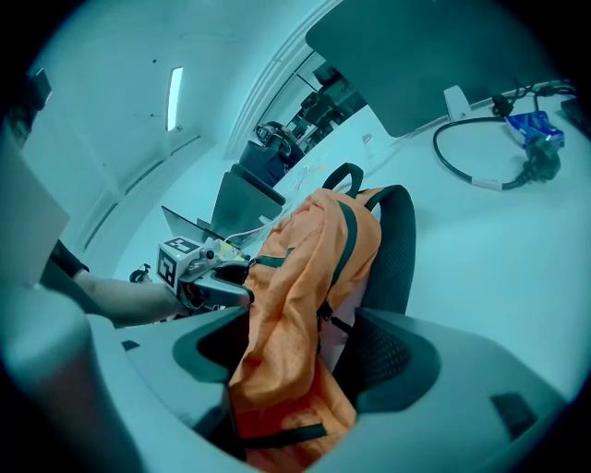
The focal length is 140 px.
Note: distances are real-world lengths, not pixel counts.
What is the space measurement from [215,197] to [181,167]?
3.771 feet

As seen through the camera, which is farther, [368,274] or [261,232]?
[261,232]

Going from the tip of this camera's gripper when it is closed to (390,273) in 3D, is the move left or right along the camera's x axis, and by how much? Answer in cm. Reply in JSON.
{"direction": "right", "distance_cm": 10.7}

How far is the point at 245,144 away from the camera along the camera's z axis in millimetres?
3201

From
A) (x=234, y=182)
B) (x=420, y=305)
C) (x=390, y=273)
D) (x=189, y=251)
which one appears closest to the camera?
(x=420, y=305)

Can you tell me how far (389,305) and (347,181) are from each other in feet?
0.794

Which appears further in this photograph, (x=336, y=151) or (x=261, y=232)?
(x=261, y=232)

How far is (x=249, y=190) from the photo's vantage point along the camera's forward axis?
1.497ft

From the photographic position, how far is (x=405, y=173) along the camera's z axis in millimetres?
175

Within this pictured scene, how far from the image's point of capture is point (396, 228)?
0.492 feet

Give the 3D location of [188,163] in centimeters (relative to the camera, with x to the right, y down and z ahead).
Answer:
(-253.4, -177.0, 254.7)

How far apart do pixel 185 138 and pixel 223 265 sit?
4.317 metres

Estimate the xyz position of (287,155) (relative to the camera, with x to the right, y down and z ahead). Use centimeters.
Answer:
(-8.3, -71.1, 109.1)

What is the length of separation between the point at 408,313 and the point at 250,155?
53.75 inches

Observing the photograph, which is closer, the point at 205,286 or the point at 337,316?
the point at 337,316

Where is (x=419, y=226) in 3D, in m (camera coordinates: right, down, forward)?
(0.141, -0.014, 0.131)

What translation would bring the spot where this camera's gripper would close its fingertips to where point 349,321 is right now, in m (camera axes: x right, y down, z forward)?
(0.066, 0.041, 0.033)

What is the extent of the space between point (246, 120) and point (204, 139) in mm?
1446

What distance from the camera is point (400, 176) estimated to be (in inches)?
7.16

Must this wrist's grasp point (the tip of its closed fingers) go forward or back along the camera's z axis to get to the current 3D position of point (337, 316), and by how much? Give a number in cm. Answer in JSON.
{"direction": "forward", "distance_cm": 4.6}

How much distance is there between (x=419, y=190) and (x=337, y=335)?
0.213 metres

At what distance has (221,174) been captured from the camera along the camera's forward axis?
2.917 metres

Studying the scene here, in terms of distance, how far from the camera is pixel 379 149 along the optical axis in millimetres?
254

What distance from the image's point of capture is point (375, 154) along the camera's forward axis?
0.258 metres

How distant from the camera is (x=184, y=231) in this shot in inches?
24.80

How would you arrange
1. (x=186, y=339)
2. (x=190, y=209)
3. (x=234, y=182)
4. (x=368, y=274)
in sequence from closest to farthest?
1. (x=186, y=339)
2. (x=368, y=274)
3. (x=234, y=182)
4. (x=190, y=209)

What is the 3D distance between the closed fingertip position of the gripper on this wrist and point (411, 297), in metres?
0.117
